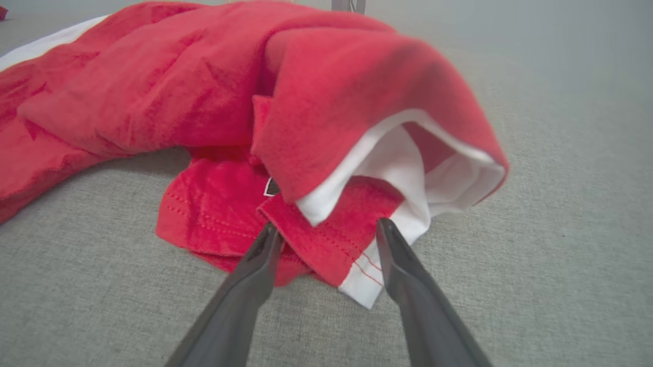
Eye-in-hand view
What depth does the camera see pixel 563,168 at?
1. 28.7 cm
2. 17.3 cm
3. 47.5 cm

2

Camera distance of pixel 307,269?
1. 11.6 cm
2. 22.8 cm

1

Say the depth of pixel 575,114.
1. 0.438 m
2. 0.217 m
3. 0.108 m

2

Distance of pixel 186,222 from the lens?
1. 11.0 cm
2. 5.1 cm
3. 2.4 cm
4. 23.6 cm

1

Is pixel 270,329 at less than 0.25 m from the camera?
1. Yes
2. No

1

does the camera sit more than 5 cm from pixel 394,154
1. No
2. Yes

2

